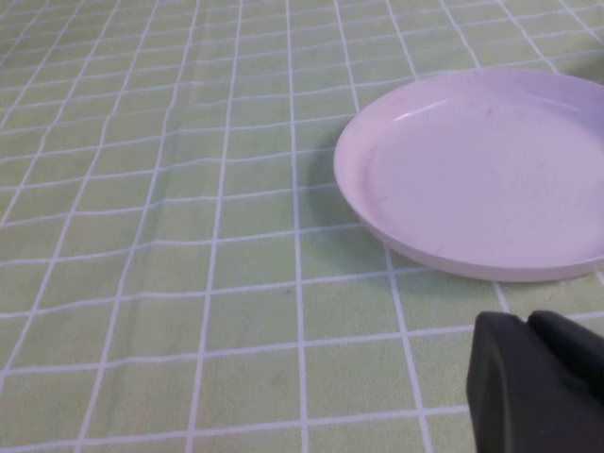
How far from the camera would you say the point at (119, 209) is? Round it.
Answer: 14 inches.
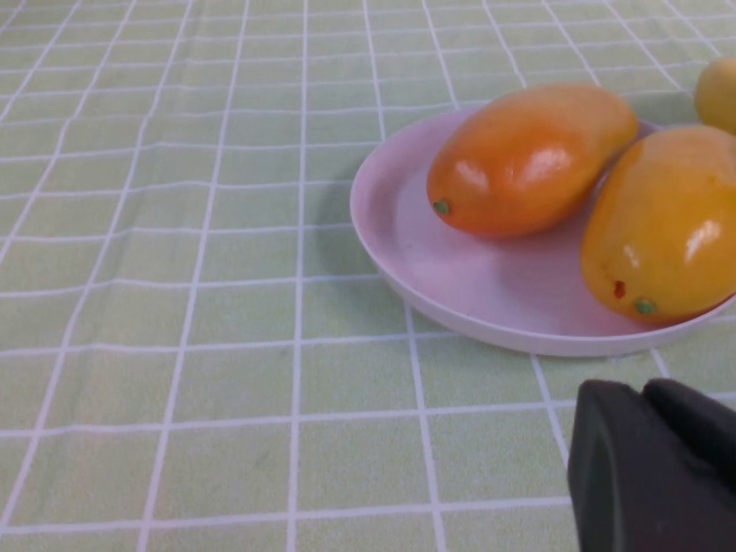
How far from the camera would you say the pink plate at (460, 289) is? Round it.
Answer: 12 inches.
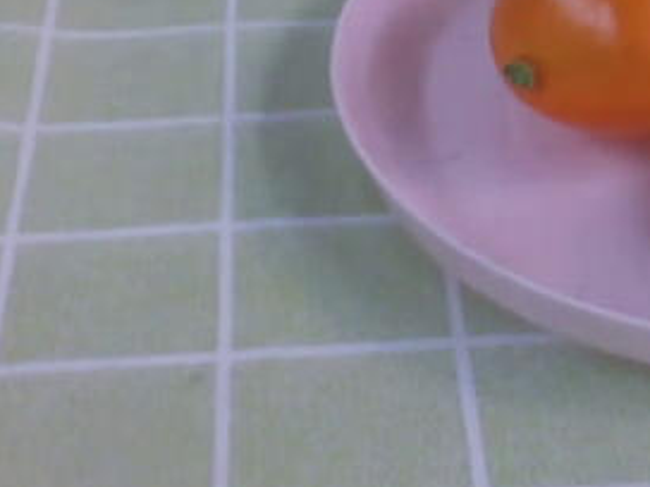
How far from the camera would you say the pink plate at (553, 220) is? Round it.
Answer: 12 inches.
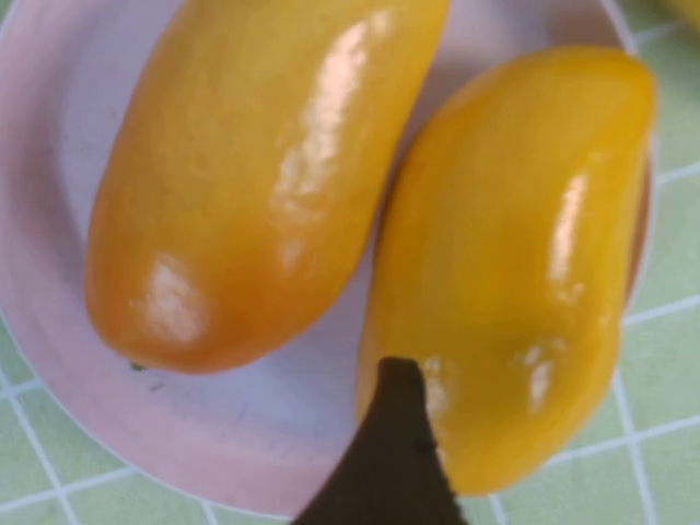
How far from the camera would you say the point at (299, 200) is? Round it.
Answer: 6 inches.
